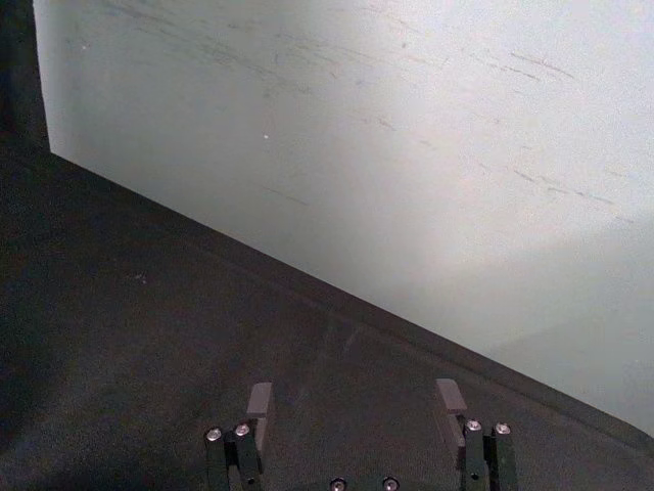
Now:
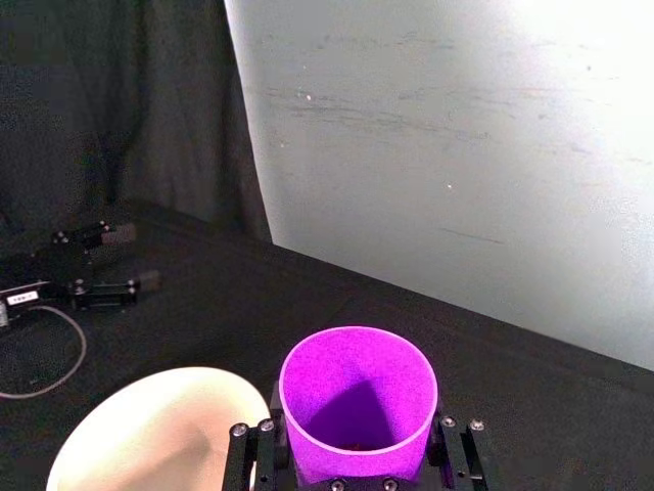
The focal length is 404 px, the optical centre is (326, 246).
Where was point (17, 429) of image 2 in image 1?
out of view
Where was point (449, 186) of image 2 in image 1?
[265, 137]
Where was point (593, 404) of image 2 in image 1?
[338, 339]
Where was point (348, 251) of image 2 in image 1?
[150, 192]
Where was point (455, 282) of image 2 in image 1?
[257, 241]
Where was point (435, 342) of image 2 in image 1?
[196, 268]
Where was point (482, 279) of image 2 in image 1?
[284, 241]
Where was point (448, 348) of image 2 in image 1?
[208, 276]
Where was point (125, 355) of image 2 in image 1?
out of view
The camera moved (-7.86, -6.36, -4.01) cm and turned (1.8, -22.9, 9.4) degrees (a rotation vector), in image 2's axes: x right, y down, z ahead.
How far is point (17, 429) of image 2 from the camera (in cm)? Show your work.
Match in image 1: out of view, so can't triangulate
Depth ≈ 37.4 cm
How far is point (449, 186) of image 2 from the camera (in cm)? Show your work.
Match in image 1: (265, 137)
Lens distortion: small
Corrected for the turn = (265, 137) rotated by (-1.8, 22.9, -9.4) degrees = (412, 147)
Shift in y = 147 - 186 = -39 px
Pixels from centre = 147 - 246 = -99 px
Depth = (focal length · move down - pixels from centre · move ahead) / shift = (404 · (-6.36) - (-99) · (-4.01)) / (-39) = (-2569.44 - 396.99) / (-39) = -2966.43 / (-39) = 76.1 cm
